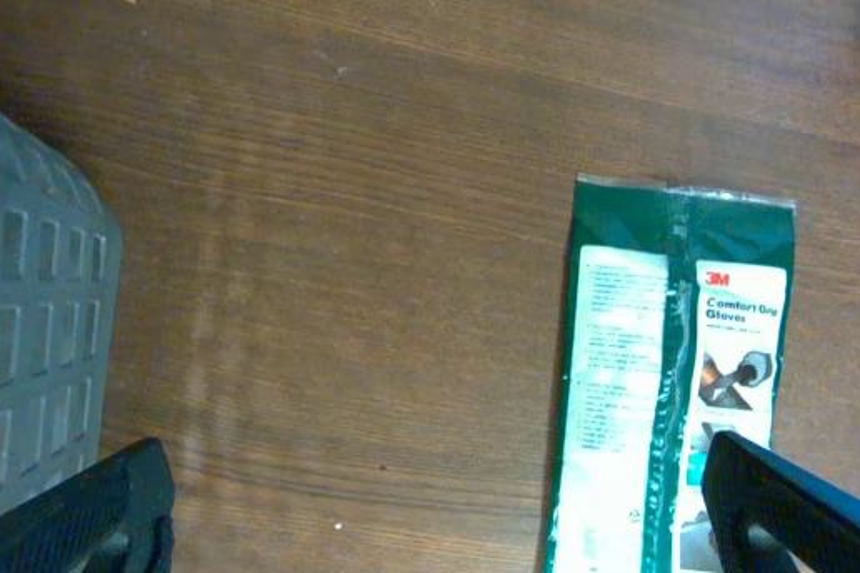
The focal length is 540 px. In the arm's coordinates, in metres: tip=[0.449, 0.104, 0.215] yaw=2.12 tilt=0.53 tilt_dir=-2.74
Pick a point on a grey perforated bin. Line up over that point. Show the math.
Grey perforated bin: at (12, 225)
Going straight down, the gripper lands at: (406, 357)
Gap right in the image ~ -0.150 m
Gap up in the image ~ 0.056 m
Image right, in the arm's axes = (cos(yaw), sin(yaw)) = (cos(2.12), sin(2.12)) = (-0.522, 0.853)
Image up, in the arm's axes = (-sin(yaw), cos(yaw)) = (-0.853, -0.522)
Move = gap right * image right + gap up * image up = -0.150 * (-0.522, 0.853) + 0.056 * (-0.853, -0.522) = (0.031, -0.157) m
Goal = tip + move = (0.449, 0.104) + (0.031, -0.157) = (0.480, -0.053) m
Length of the move = sqrt(0.031**2 + (-0.157)**2) = 0.160 m
Lined up before moving (within 0.02 m)? 0.160 >= 0.02, so no
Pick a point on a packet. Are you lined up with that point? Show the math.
Packet: at (682, 250)
Going straight down, the gripper lands at: (406, 357)
Gap right in the image ~ 0.165 m
Gap up in the image ~ 0.065 m
Image right, in the arm's axes = (cos(yaw), sin(yaw)) = (cos(2.12), sin(2.12)) = (-0.522, 0.853)
Image up, in the arm's axes = (-sin(yaw), cos(yaw)) = (-0.853, -0.522)
Move = gap right * image right + gap up * image up = 0.165 * (-0.522, 0.853) + 0.065 * (-0.853, -0.522) = (-0.142, 0.107) m
Goal = tip + move = (0.449, 0.104) + (-0.142, 0.107) = (0.307, 0.211) m
Length of the move = sqrt((-0.142)**2 + 0.107**2) = 0.178 m
Lined up (within 0.02 m)? 0.178 >= 0.02, so no
